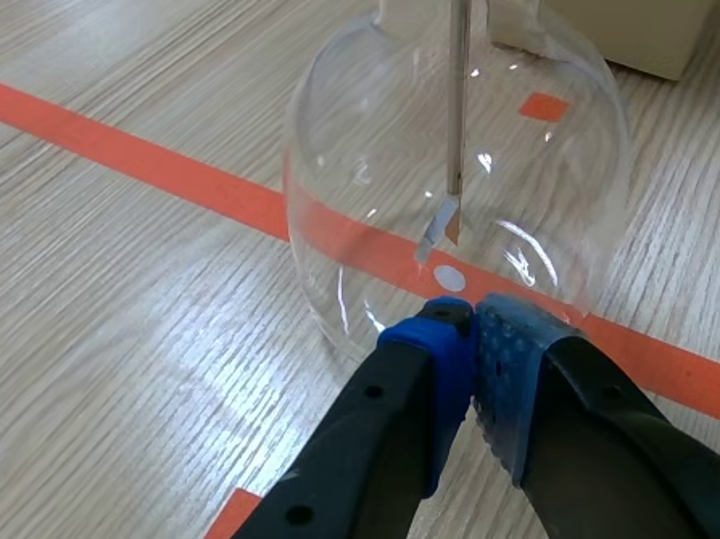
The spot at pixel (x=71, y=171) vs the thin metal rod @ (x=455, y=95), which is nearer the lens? thin metal rod @ (x=455, y=95)
